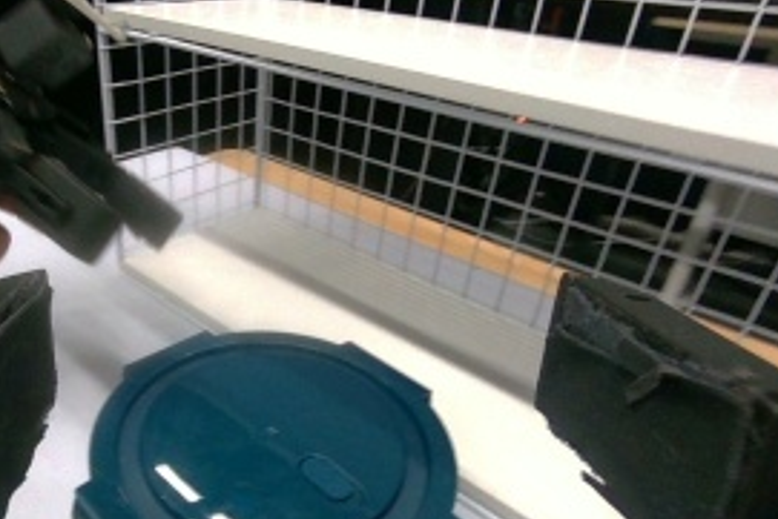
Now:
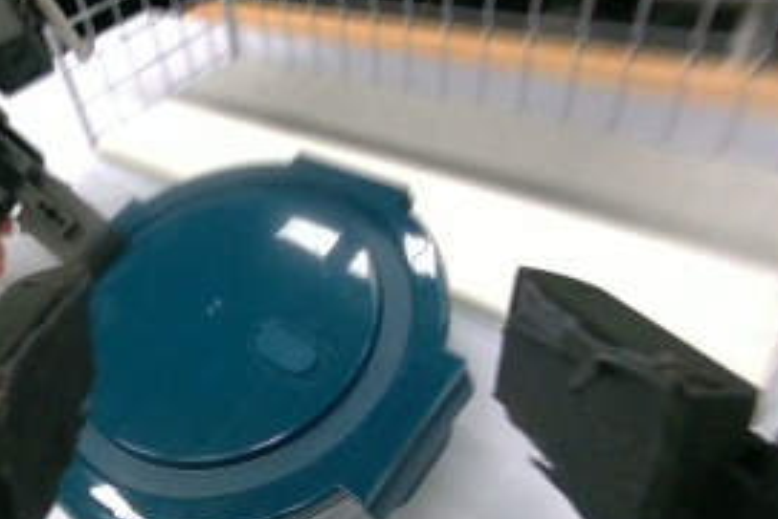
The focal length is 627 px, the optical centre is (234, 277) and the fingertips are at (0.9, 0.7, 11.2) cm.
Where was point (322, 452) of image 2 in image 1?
out of view
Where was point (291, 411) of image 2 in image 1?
out of view
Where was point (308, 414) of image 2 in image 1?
out of view
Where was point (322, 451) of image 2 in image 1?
out of view
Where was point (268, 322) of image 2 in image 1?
[313, 455]
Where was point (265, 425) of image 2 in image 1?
out of view
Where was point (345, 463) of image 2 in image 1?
out of view
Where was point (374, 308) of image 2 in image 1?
[400, 469]
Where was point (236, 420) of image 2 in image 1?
[278, 518]
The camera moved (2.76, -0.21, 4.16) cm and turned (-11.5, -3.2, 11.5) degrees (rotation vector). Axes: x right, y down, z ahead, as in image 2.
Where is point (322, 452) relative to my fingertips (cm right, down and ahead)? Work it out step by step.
In image 1: out of view, so can't triangulate
Depth ≈ 16.7 cm
Right of the camera = (x - centre x) · depth / focal length = (322 - 234) · 16.7 / 627 = 2.3 cm
Down from the camera = (y - centre y) · depth / focal length = (452 - 277) · 16.7 / 627 = 4.7 cm
From the fingertips = (right, down, depth) - fingertips = (2.3, 4.7, 16.7) - (0.9, 0.7, 11.2) = (1.4, 4.0, 5.5) cm
If I closed now, would that point be between the fingertips? no
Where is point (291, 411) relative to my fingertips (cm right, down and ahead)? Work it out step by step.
In image 1: out of view, so can't triangulate
Depth ≈ 17.6 cm
Right of the camera = (x - centre x) · depth / focal length = (291 - 234) · 17.6 / 627 = 1.6 cm
Down from the camera = (y - centre y) · depth / focal length = (411 - 277) · 17.6 / 627 = 3.8 cm
From the fingertips = (right, down, depth) - fingertips = (1.6, 3.8, 17.6) - (0.9, 0.7, 11.2) = (0.7, 3.1, 6.4) cm
If I closed now, would that point be between the fingertips? no
